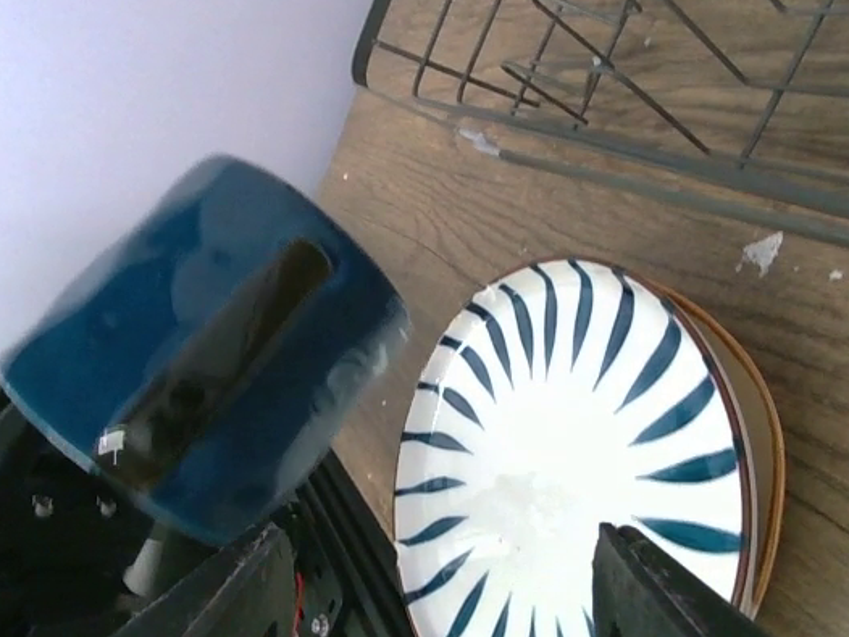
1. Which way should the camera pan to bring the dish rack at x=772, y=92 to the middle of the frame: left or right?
Right.
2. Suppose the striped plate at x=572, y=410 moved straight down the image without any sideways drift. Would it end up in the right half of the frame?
Yes.
